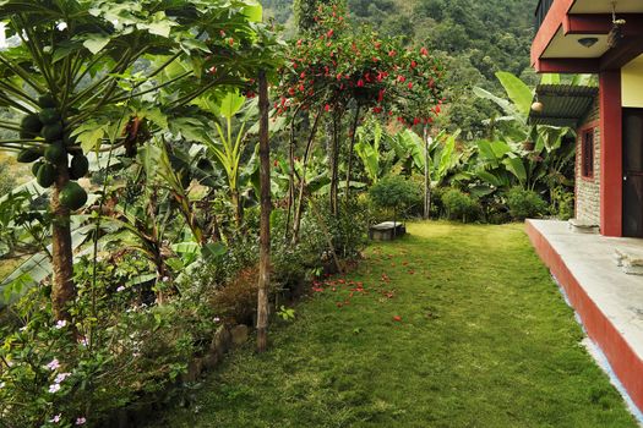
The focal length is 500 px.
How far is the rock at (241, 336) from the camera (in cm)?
453.5
